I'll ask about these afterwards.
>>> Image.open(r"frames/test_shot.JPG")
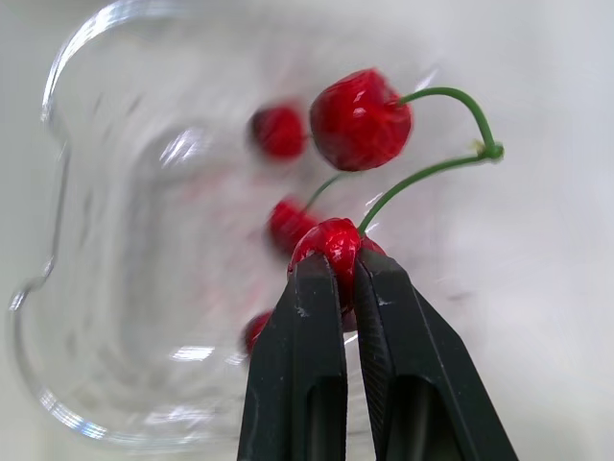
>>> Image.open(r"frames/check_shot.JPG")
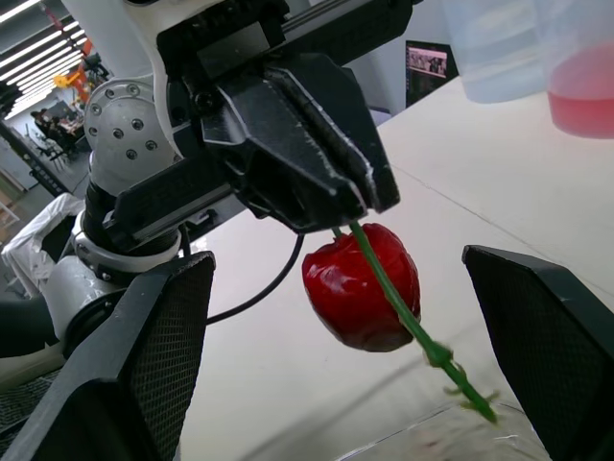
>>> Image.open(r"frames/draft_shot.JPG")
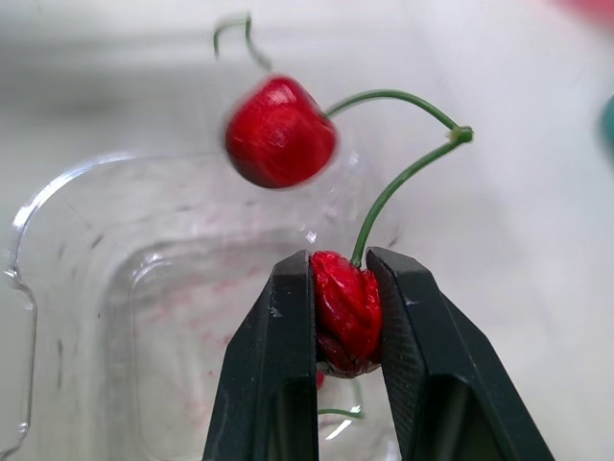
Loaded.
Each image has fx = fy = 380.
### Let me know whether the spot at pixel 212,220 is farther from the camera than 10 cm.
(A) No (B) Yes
B

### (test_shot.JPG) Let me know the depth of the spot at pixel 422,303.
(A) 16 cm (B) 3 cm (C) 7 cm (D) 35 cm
C

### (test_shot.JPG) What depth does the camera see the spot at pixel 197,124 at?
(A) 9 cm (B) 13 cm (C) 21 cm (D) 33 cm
C

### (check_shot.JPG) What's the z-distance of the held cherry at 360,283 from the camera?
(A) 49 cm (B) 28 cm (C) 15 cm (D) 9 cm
D

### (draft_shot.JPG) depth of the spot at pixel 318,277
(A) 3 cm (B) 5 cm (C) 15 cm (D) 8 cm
D

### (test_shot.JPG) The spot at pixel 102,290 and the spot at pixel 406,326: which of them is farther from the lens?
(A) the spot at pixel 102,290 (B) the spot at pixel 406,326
A

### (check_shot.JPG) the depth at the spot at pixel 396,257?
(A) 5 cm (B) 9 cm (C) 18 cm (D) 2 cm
B

